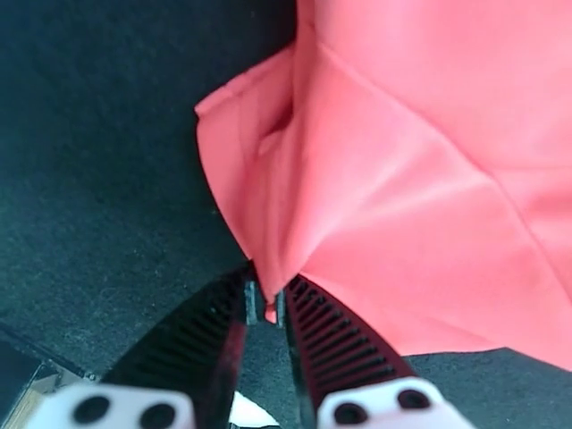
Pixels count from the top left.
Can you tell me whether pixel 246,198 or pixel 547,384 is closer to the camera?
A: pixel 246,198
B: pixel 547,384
A
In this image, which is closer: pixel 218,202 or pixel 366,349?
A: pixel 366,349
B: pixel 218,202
A
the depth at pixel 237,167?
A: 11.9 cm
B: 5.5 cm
A
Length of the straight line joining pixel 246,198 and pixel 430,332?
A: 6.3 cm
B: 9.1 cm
B
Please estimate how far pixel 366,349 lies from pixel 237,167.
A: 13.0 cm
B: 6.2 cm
B
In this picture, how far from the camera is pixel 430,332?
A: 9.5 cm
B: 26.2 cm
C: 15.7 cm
C
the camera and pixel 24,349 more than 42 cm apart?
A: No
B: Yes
A
